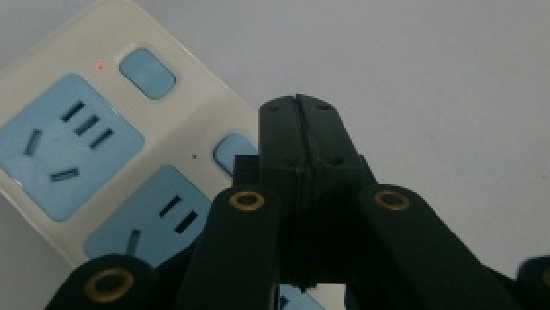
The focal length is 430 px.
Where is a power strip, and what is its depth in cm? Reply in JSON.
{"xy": [106, 130], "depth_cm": 12.9}
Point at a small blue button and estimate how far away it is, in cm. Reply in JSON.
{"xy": [143, 69], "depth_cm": 13.8}
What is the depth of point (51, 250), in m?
0.144
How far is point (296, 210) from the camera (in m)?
0.078
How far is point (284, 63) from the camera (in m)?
0.181
